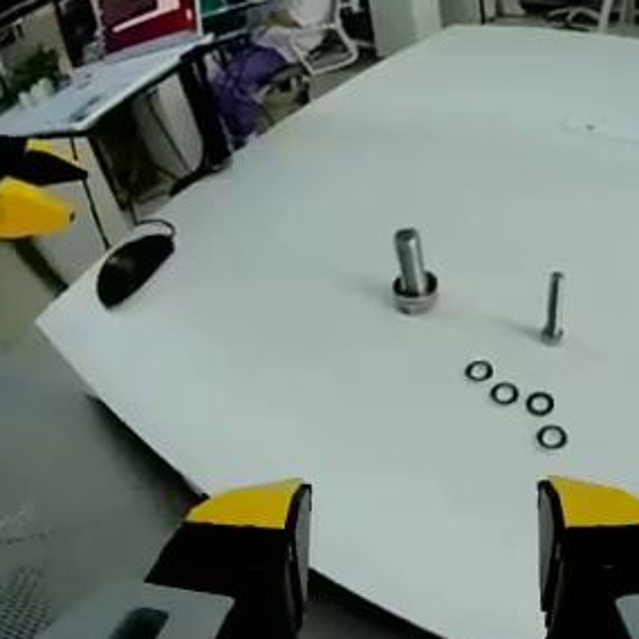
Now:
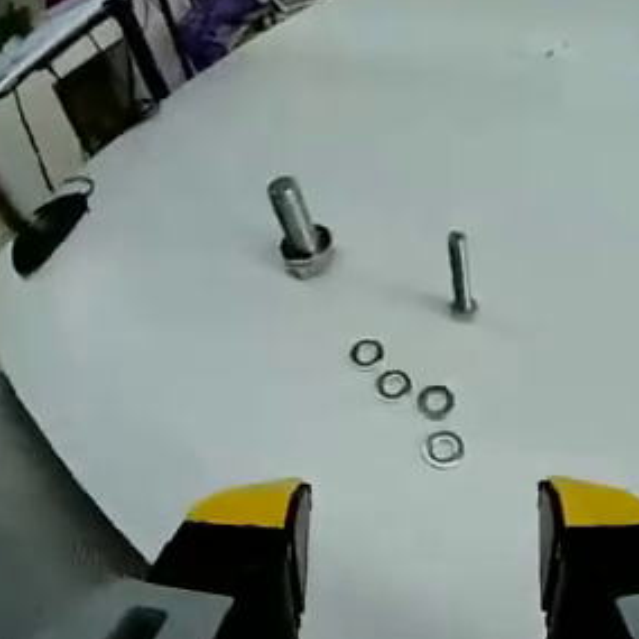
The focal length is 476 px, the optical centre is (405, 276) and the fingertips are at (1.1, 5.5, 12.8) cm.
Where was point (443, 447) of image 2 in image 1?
[551, 438]
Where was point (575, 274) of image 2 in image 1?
[636, 308]
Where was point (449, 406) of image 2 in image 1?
[550, 407]
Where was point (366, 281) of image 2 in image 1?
[467, 315]
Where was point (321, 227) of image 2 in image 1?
[429, 273]
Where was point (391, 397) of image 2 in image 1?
[503, 403]
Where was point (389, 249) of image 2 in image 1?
[483, 291]
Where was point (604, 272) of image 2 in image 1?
out of view
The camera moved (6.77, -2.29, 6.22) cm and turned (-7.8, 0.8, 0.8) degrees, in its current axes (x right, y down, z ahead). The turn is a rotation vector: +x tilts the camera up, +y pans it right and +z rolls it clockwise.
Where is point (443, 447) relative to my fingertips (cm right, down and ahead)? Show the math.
In image 1: (551, 438)
Lens distortion: too large to triangulate
Depth ≈ 22.1 cm
Right of the camera ≈ 1.9 cm
Down from the camera ≈ 8.4 cm
Offset = (right, down, depth) - fingertips = (1.9, 8.4, 22.1) - (1.1, 5.5, 12.8) = (0.8, 2.9, 9.3) cm
Would the fingertips close on that exact spot? no
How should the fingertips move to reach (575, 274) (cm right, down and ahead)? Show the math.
In image 1: (636, 308)
Lens distortion: too large to triangulate
Depth ≈ 27.7 cm
Right of the camera ≈ 10.4 cm
Down from the camera ≈ -0.1 cm
Offset = (right, down, depth) - fingertips = (10.4, -0.1, 27.7) - (1.1, 5.5, 12.8) = (9.3, -5.6, 14.9) cm
Would the fingertips close on that exact spot? no
